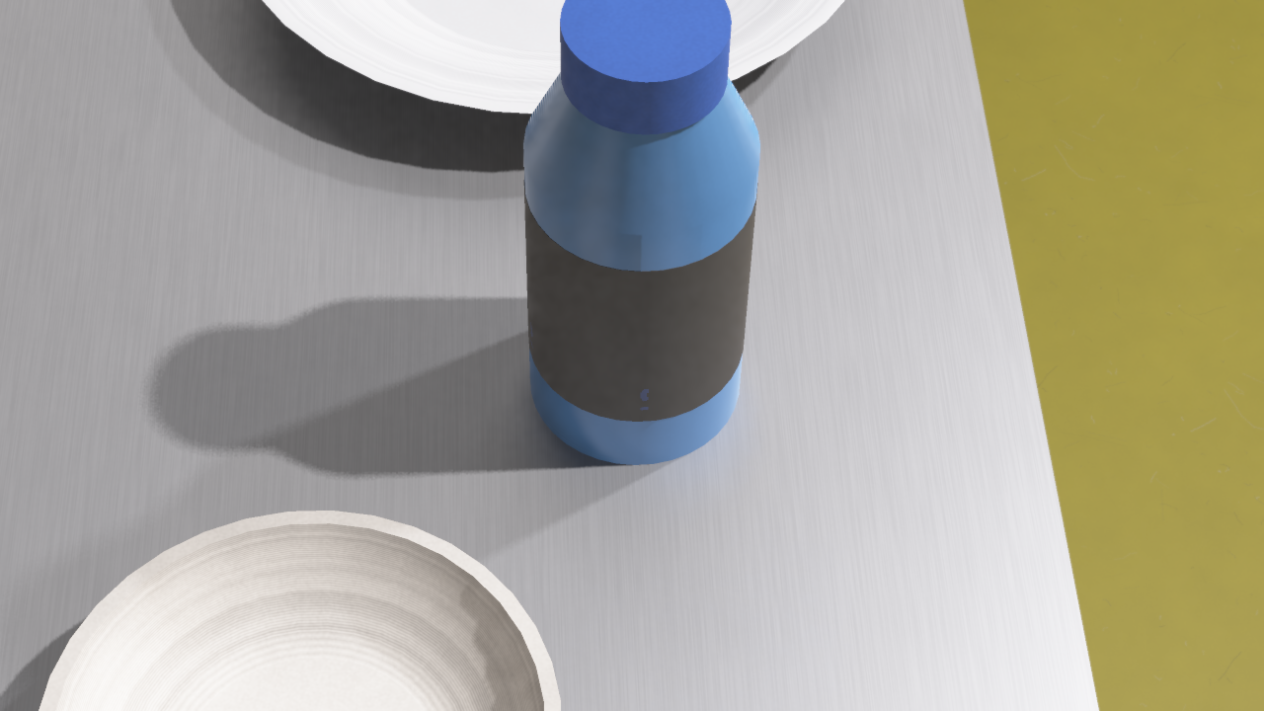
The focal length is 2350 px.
Of the surface at <982, 144> and the bottle at <639, 230>, the camera is farther from the surface at <982, 144>.
In the comparison between the surface at <1096, 615> and the surface at <903, 216>, the closer to the camera is the surface at <903, 216>.
In the real scene, the bottle at <639, 230> and the surface at <903, 216> are separated by 12 cm, point to point.
In this image, the depth of the surface at <193, 115> is roughly 54 cm.
From the camera's viewpoint, the farther of the surface at <312, 139> and the surface at <1221, 563> is the surface at <1221, 563>.
The depth of the surface at <444, 376> is 49 cm.
